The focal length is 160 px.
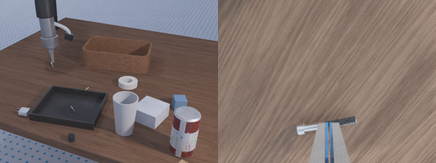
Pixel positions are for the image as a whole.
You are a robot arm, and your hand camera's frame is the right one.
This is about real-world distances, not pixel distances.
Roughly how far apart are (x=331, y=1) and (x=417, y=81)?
0.272 feet

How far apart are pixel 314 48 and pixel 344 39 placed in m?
0.021

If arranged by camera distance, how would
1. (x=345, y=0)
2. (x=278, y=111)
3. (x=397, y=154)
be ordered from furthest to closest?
(x=397, y=154) → (x=278, y=111) → (x=345, y=0)

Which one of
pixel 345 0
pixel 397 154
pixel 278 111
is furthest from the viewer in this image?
pixel 397 154

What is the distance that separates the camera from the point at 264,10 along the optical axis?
0.096 m

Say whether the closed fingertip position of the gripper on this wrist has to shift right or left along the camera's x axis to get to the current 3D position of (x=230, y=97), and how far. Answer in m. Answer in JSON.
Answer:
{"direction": "left", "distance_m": 0.068}

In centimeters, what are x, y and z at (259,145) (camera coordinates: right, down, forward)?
(-5.3, 5.0, 12.7)

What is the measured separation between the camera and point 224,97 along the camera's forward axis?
112 millimetres

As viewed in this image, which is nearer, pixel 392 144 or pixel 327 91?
pixel 327 91

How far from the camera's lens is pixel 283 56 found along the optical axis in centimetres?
10.6

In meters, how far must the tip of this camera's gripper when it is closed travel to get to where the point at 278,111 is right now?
0.039

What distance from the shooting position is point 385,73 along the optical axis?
11.6cm

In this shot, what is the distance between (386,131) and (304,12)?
0.109 metres

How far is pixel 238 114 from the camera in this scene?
117 mm

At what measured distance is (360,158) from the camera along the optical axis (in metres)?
0.139

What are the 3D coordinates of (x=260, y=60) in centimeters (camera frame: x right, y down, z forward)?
(-4.3, -1.4, 10.6)

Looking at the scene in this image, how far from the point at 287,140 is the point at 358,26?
0.327 feet

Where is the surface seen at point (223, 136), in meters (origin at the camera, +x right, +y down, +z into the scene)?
(-0.078, 0.042, 0.122)

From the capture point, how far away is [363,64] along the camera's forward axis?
11.2 cm

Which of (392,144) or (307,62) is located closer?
(307,62)

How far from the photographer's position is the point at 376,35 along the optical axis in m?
0.106

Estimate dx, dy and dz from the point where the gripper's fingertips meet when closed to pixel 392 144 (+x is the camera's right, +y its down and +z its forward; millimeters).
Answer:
(54, 23, 31)

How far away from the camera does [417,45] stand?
0.111m

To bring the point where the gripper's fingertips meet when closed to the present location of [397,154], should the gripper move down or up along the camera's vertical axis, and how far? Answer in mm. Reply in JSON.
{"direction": "down", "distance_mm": 33}

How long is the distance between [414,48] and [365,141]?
8.2cm
